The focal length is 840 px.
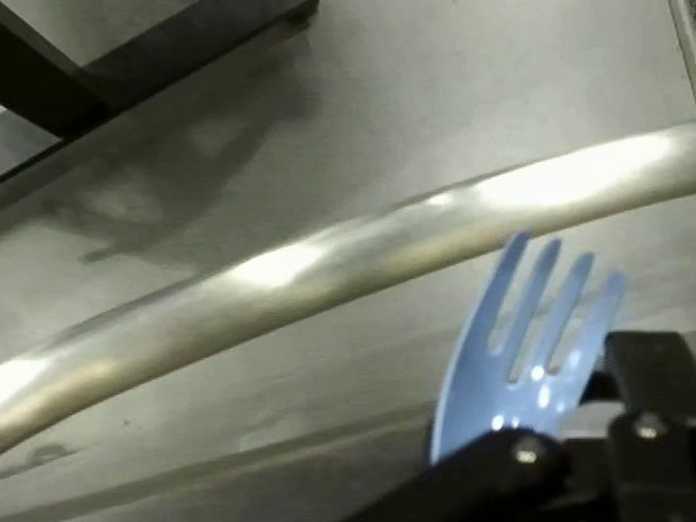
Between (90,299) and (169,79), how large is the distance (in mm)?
274

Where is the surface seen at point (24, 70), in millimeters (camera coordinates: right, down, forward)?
(-288, -173, 845)

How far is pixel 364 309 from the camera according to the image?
1009mm

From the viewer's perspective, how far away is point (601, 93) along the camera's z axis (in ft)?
3.346

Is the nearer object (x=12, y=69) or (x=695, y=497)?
(x=695, y=497)

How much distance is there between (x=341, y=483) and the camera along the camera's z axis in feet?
0.557

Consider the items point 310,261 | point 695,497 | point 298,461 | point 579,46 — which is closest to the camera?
point 695,497

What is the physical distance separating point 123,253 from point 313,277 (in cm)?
85.0

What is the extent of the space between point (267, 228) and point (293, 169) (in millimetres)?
77

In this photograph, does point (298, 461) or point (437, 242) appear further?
point (437, 242)

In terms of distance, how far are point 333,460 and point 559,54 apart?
3.108ft

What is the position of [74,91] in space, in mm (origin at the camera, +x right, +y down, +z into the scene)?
(-271, -171, 930)

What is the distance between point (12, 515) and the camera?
0.176 metres

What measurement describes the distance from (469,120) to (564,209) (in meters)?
0.802

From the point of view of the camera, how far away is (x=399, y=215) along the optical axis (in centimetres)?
25.3

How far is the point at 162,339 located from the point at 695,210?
2.929 feet

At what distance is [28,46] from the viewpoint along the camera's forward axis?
811mm

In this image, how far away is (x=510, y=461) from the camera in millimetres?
112

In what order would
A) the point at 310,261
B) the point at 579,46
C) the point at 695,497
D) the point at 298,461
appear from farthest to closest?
the point at 579,46
the point at 310,261
the point at 298,461
the point at 695,497

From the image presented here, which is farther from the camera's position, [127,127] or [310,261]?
[127,127]

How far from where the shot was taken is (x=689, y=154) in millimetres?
247

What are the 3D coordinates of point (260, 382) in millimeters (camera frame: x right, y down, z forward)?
(-98, 142, 1009)

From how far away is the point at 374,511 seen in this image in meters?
0.105
